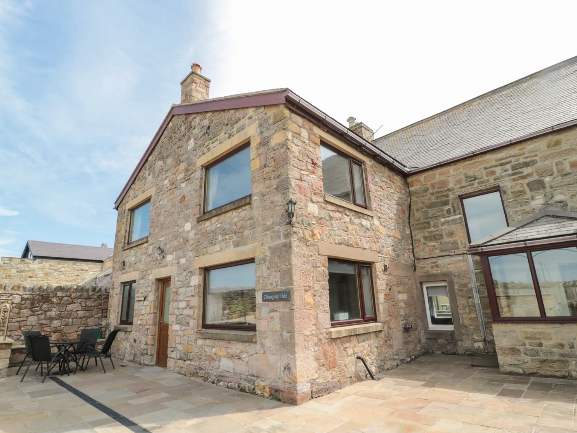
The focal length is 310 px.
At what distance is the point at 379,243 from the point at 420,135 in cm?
602

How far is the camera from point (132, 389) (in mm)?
5616

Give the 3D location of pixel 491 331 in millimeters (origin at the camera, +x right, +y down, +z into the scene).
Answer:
(4815, 2717, 7400)

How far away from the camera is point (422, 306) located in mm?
8427

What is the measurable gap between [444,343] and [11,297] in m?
12.0

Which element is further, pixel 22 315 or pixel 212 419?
pixel 22 315

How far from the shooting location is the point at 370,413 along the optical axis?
4136mm

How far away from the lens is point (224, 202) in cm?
683

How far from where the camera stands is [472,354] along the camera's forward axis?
751cm

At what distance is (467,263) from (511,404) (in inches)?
167

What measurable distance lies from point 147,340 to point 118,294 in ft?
9.21

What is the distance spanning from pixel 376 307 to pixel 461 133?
6.42 m

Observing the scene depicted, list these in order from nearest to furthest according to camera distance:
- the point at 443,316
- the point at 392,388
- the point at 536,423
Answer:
1. the point at 536,423
2. the point at 392,388
3. the point at 443,316

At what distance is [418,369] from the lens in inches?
258

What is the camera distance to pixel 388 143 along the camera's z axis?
41.7 ft

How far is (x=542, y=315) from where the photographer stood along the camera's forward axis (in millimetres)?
5801

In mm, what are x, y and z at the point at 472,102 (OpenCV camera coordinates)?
(6405, -3967, 11020)

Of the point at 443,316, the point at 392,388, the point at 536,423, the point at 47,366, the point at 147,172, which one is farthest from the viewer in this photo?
the point at 147,172

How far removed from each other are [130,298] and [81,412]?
18.1 feet

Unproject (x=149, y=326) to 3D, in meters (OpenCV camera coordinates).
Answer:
(-3.68, 2.91, 8.12)

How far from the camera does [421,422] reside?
379 centimetres

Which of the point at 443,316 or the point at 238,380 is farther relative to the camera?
the point at 443,316

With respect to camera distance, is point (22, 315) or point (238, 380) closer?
point (238, 380)
